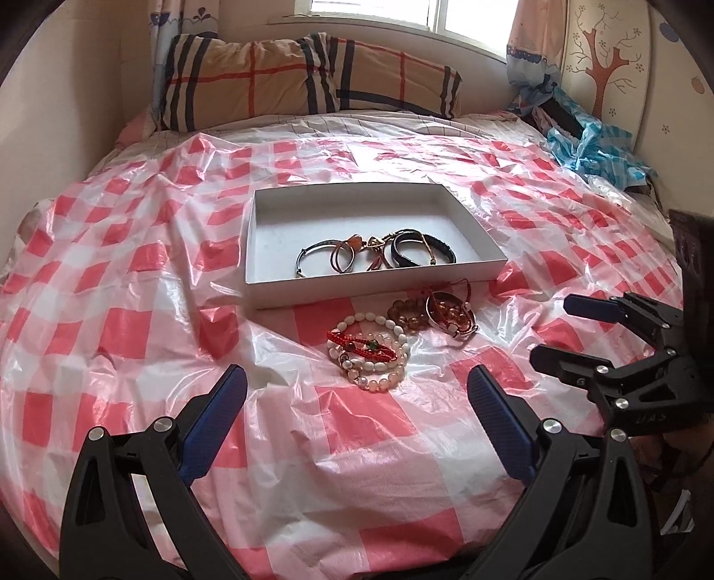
Question: Depth of the spot at [210, 479] from the viewer? (Unit: mm)
Answer: The spot at [210, 479] has a depth from the camera of 128 mm.

Question: please estimate depth for the spot at [308, 490]
(Unit: mm)
Answer: In camera coordinates, the spot at [308, 490] has a depth of 126 mm.

Question: Please report the distance between the lens and the spot at [370, 373]. (Unit: mm)
Answer: Seen from the camera, the spot at [370, 373] lies at a depth of 213 mm.

Question: Say the depth of the spot at [371, 232]. (Unit: mm)
Answer: As far as I can tell, the spot at [371, 232] is 351 mm from the camera.

Question: Quick check: how far is the spot at [586, 269] from the spot at [370, 373]? (Unit: mm)
Answer: The spot at [586, 269] and the spot at [370, 373] are 388 mm apart.

Question: In this picture, how far from the camera is the spot at [182, 341]? (Unit: mm)
Answer: The distance between the camera and the spot at [182, 341] comes out to 217 mm.

Question: The spot at [442, 254] to the spot at [182, 341], how far? (Unit: mm)
Answer: The actual distance between the spot at [442, 254] and the spot at [182, 341] is close to 311 mm.

